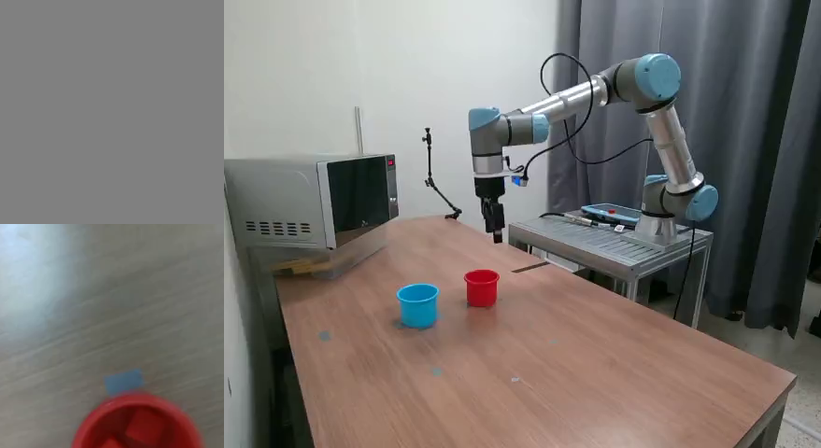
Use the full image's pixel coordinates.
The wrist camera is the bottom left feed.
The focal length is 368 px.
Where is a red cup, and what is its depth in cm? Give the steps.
Location: (191, 442)
Edge pixels: (73, 441), (200, 441)
Size in the image = 200 - 73 = 127 px
Physical size ≈ 9.0 cm
Depth = focal length * physical size / size in the image = 368 * 9.0 / 127 = 26.1 cm
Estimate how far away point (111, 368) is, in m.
0.330
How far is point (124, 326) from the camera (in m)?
0.327
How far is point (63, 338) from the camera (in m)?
0.327
